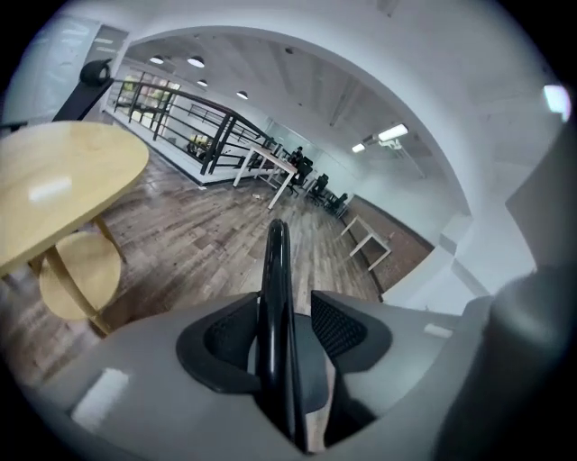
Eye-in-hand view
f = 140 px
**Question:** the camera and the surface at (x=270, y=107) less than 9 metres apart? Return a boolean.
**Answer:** True

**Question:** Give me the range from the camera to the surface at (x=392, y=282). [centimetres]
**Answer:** Looks like 223.2 centimetres.

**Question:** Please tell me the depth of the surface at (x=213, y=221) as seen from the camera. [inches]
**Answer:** The depth is 48.9 inches.

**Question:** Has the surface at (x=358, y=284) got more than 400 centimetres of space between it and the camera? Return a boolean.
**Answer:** False

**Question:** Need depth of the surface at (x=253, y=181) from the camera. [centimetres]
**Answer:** Roughly 290.5 centimetres from the viewpoint.

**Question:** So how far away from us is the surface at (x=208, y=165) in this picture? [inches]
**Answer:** 64.0 inches or so.

